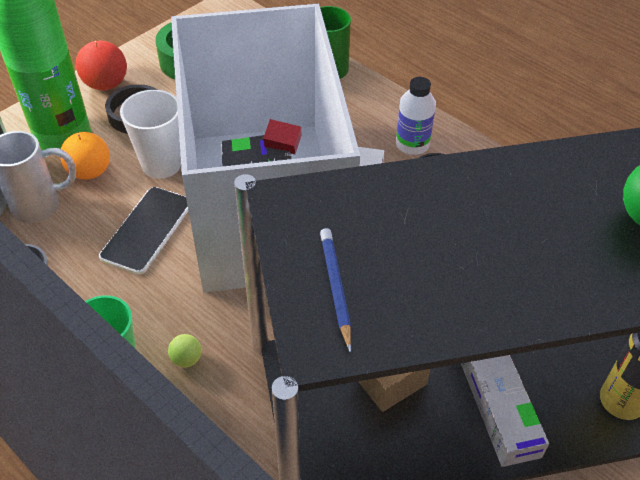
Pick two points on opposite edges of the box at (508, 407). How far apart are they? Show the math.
Real size ≈ 5.7 cm
Edges: (482, 418), (529, 399)
Apparent size = √((529 − 482)² + (418 − 399)²) = 51 px
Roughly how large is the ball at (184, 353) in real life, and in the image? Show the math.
Real size ≈ 3.8 cm
Edges: (184, 334), (184, 366)
Apparent size = 366 − 334 = 32 px
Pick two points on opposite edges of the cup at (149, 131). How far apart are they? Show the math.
Real size ≈ 12.5 cm
Edges: (147, 90), (153, 177)
Apparent size = √((153 − 147)² + (177 − 90)²) = 87 px
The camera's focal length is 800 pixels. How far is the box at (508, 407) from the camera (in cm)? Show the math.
Depth = focal length × real size / apparent size = 800 × 5.7 / 51 = 89.4 cm
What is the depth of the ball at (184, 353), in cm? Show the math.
Depth = focal length × real size / apparent size = 800 × 3.8 / 32 = 95.0 cm
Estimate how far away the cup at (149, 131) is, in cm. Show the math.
Depth = focal length × real size / apparent size = 800 × 12.5 / 87 = 114.9 cm
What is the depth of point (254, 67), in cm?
114.9
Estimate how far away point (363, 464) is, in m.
0.89
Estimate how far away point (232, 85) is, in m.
1.17
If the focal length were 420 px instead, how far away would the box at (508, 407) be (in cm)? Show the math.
Depth = focal length × real size / apparent size = 420 × 5.7 / 51 = 46.9 cm
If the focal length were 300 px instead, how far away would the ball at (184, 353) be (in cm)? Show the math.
Depth = focal length × real size / apparent size = 300 × 3.8 / 32 = 35.6 cm
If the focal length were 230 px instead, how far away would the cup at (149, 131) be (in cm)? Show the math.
Depth = focal length × real size / apparent size = 230 × 12.5 / 87 = 33.0 cm
